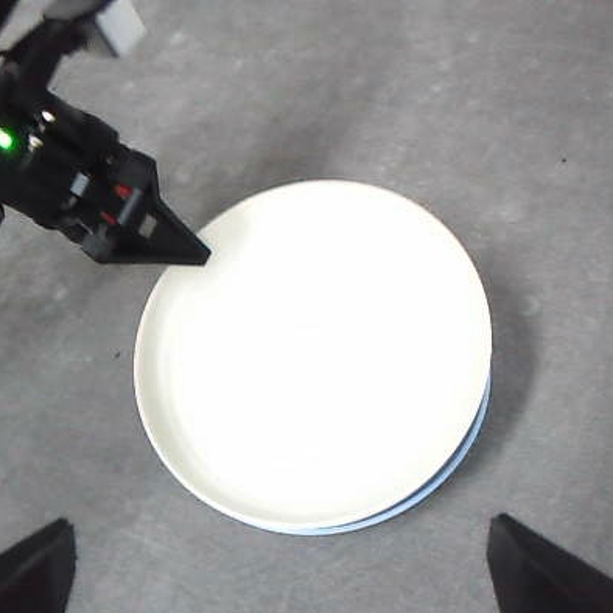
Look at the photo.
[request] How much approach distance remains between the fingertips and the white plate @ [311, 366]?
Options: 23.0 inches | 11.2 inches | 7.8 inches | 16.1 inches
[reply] 11.2 inches
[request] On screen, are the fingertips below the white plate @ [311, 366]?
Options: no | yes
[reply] yes
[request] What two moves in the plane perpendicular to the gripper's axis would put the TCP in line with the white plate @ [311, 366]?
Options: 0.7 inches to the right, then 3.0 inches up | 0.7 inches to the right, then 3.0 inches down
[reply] 0.7 inches to the right, then 3.0 inches down
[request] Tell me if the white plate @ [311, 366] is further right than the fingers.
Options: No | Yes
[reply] Yes
